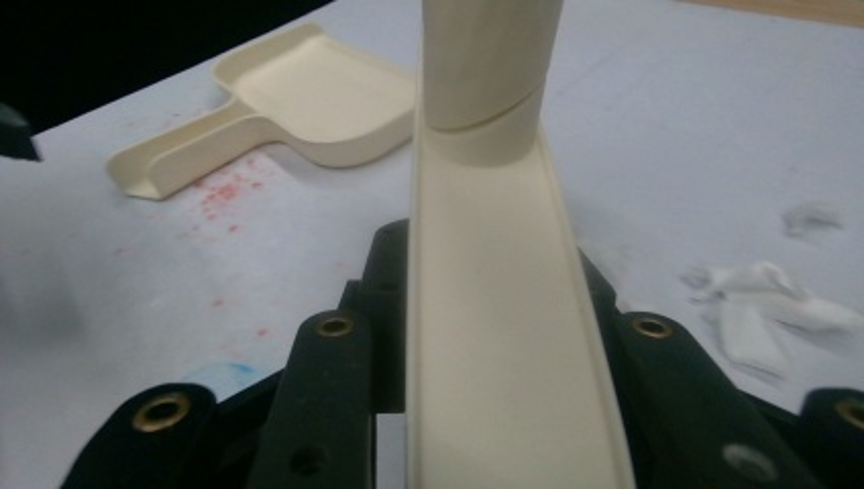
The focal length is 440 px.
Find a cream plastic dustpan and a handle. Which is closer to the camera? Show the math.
Cream plastic dustpan: at (322, 98), depth ~ 29.1 cm
Handle: at (164, 164), depth ~ 23.1 cm
Comparison: 23.1 < 29.1
Closer: handle
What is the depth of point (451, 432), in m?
0.063
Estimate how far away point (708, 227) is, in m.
0.177
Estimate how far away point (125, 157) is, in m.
0.236
